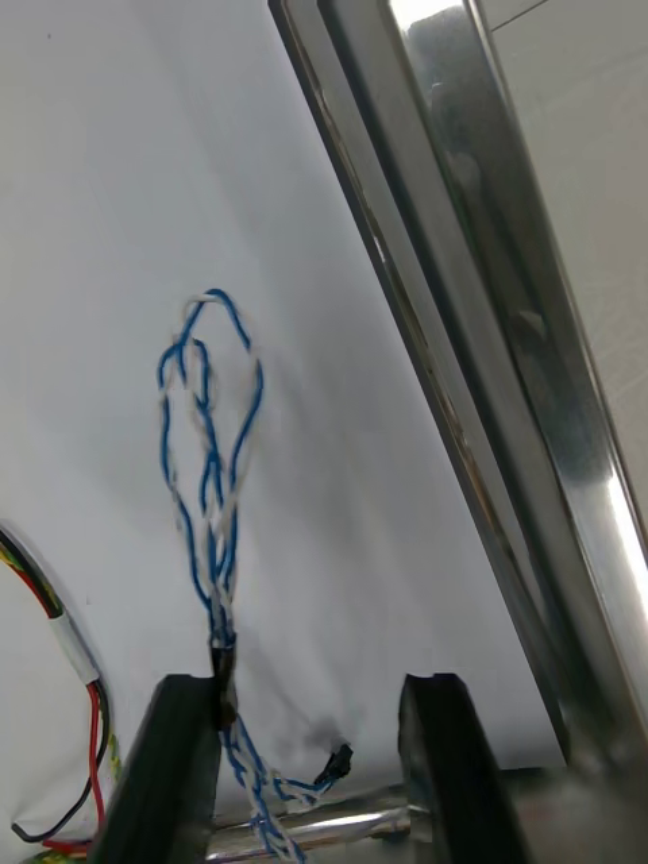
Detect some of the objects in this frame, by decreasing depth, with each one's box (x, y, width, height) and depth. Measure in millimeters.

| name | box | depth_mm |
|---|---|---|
| red black wire bundle | [0, 525, 111, 330] | 143 |
| blue white twisted cable | [157, 289, 176, 575] | 136 |

